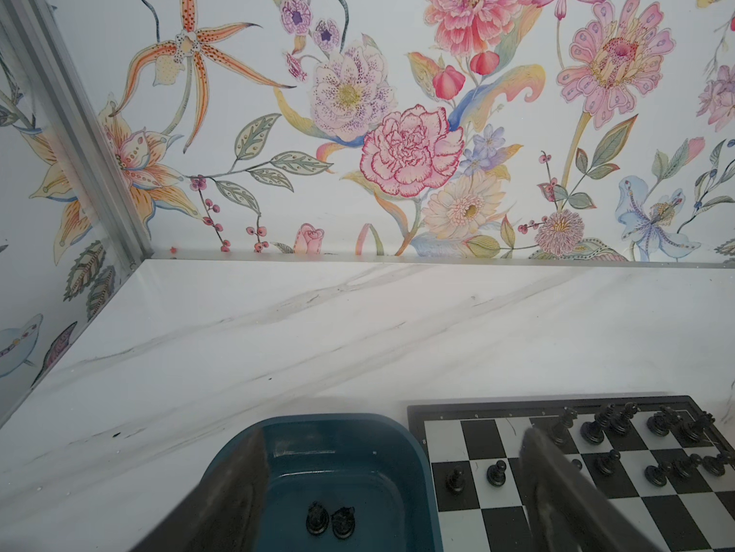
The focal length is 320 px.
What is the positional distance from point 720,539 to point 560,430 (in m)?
0.13

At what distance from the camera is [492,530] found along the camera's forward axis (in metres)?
0.25

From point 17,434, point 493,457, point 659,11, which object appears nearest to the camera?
point 493,457

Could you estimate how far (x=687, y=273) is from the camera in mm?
531

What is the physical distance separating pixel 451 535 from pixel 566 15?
0.55 meters

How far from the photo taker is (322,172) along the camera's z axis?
509 mm

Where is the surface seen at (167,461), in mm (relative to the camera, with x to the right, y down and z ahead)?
(-180, 157, 319)

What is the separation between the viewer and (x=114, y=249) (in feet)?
1.80

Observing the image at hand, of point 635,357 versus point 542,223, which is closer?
point 635,357

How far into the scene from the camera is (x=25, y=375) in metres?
0.43

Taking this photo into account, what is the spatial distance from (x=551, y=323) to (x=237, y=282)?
0.46 metres

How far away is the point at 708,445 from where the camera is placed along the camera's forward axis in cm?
29.9

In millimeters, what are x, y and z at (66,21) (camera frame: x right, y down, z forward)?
(-350, -279, 402)

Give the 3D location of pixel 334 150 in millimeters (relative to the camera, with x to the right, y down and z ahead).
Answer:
(-47, -177, 491)

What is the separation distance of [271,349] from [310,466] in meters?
0.15

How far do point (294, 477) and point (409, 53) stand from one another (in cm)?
47.0

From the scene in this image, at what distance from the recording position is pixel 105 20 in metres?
0.40

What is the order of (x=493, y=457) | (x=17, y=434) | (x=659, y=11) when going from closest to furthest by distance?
(x=493, y=457)
(x=17, y=434)
(x=659, y=11)

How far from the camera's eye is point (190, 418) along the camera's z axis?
34.8cm

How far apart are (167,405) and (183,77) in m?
0.37

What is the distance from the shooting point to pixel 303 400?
1.189 ft

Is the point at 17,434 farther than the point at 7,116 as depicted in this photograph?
No
